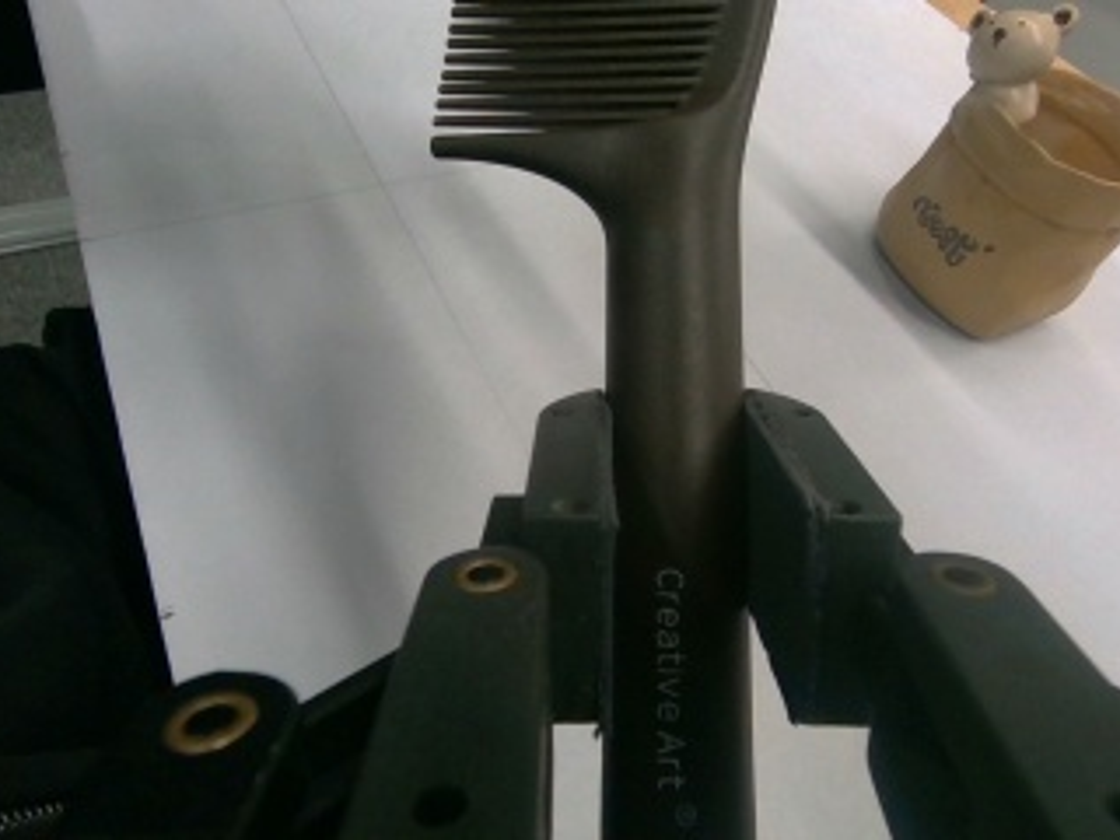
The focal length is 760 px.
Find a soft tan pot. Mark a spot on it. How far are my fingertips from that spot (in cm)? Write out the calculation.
Where the fingertips would meet: at (664, 463), depth: about 11.2 cm
Soft tan pot: at (1020, 201), depth: about 26.1 cm
Forward = object depth - fingertip depth = 26.1 - 11.2 = 14.9 cm
Right of the fingertips: about 13.5 cm
Down from the fingertips: about -8.2 cm
Distance = sqrt(forward^2 + right^2 + down^2) = sqrt(14.9^2 + 13.5^2 + (-8.2)^2) = 21.7 cm
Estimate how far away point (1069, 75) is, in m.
0.287
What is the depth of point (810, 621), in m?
0.072
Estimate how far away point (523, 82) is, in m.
0.093
